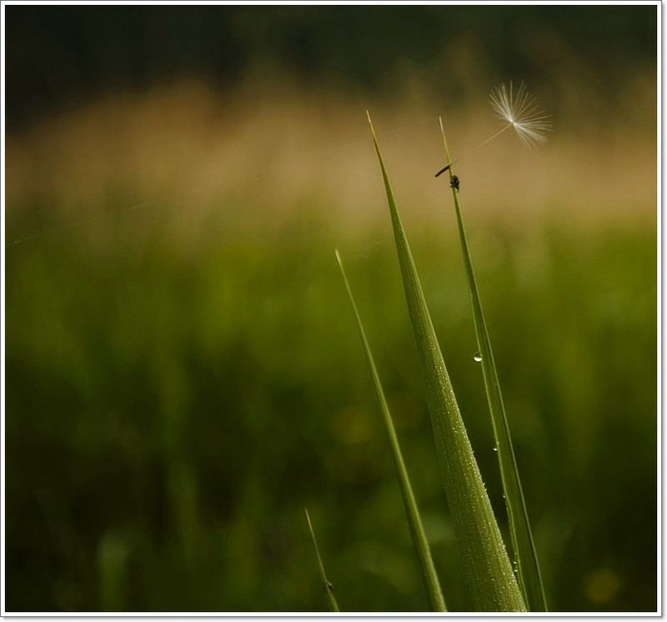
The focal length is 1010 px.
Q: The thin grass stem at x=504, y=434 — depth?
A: 0.145 m
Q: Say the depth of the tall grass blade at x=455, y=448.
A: 0.138 m
